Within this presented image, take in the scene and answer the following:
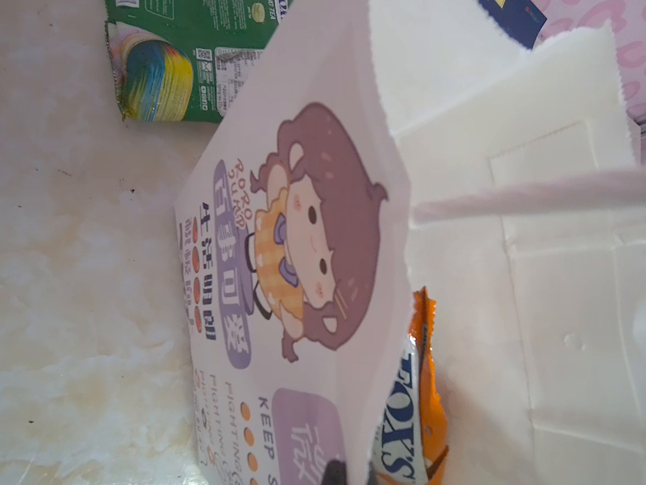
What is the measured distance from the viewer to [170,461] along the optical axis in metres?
0.288

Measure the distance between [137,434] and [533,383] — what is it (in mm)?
279

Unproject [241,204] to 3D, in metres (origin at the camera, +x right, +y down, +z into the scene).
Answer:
(-0.032, -0.014, 0.152)

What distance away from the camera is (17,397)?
0.257m

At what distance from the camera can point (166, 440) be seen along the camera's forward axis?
0.948ft

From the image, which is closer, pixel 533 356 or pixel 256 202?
pixel 256 202

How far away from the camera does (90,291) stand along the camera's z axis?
28.4 cm

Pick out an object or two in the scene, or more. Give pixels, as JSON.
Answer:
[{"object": "orange pouch", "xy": [426, 400]}]

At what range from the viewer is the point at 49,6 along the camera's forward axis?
0.995 feet

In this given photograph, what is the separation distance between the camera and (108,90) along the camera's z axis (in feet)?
1.021

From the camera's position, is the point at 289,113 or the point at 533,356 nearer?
the point at 289,113

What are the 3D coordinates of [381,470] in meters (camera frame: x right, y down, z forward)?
(0.033, 0.121, 0.199)

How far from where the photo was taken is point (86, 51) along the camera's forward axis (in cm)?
30.9

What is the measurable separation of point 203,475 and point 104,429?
79 mm

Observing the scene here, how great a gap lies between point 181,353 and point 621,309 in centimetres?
29.6

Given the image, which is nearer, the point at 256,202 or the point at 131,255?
the point at 256,202

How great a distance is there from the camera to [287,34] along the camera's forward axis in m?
0.110

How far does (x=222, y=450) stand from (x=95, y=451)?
127mm
